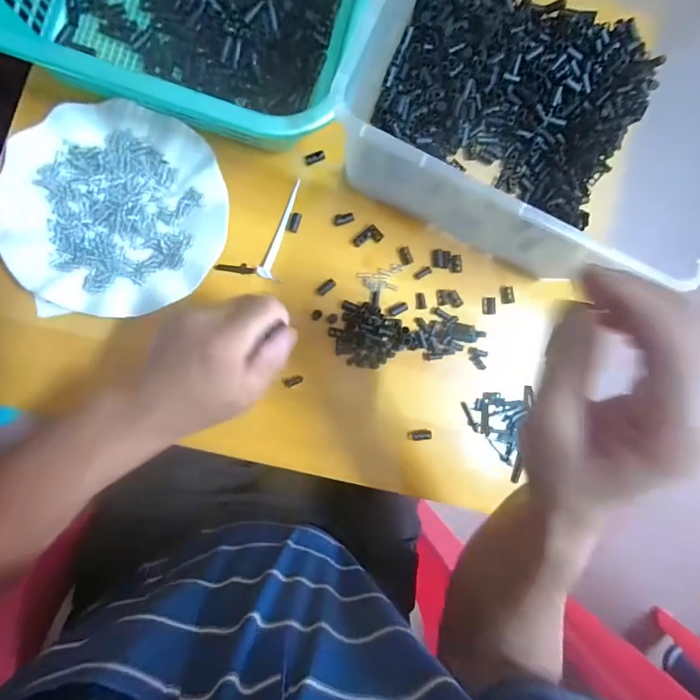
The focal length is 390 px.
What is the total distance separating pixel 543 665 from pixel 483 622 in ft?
0.192

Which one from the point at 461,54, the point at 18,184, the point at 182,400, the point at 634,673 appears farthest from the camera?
the point at 634,673

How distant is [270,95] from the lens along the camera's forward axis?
0.361 meters

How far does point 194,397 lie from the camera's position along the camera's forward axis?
0.270m

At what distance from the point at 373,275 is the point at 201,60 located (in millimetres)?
253

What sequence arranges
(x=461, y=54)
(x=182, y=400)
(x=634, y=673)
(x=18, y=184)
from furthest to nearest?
(x=634, y=673) → (x=461, y=54) → (x=18, y=184) → (x=182, y=400)

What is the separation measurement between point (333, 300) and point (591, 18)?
0.378 m

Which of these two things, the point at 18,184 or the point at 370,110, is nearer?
the point at 18,184

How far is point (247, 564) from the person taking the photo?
326 mm

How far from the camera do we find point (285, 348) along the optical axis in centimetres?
28.8

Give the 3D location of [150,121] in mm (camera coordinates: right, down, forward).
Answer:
(-178, -204, 341)

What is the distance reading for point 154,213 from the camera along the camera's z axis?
35.2 centimetres

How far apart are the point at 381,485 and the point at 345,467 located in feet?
0.129

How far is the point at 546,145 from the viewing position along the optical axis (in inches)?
15.92

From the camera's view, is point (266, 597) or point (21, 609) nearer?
point (266, 597)

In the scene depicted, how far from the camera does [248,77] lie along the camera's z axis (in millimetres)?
353

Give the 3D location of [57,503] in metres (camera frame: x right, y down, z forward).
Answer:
(-0.196, 0.102, 0.267)

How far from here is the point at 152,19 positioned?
347 mm

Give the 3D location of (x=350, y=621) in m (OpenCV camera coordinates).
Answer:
(0.000, 0.193, 0.291)

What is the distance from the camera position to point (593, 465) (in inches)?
7.35

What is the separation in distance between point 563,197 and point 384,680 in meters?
0.445

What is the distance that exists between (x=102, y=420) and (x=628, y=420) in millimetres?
307

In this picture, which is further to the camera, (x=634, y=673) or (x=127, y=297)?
(x=634, y=673)
